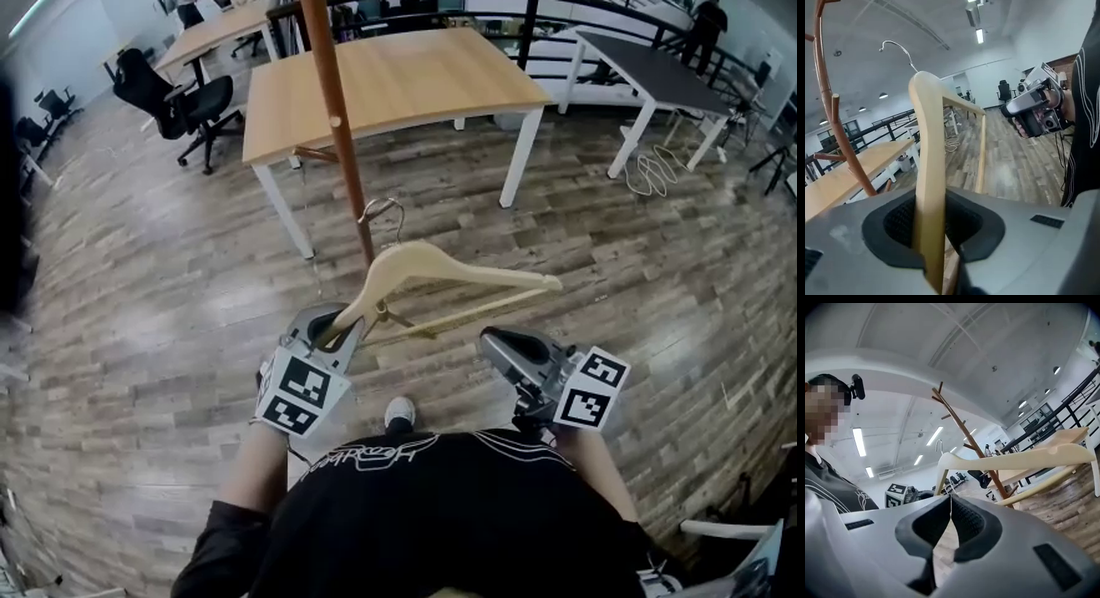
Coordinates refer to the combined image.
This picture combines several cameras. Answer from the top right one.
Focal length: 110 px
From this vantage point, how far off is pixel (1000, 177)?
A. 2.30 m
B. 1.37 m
B
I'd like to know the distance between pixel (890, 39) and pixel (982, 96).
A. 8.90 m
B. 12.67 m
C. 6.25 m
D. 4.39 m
D
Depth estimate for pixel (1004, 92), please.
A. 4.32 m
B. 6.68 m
A
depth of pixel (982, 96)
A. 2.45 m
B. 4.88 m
B
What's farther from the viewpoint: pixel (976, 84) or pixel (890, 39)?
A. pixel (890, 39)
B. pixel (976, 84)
B
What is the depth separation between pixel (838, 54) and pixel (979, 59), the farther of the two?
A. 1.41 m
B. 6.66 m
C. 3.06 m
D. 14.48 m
C
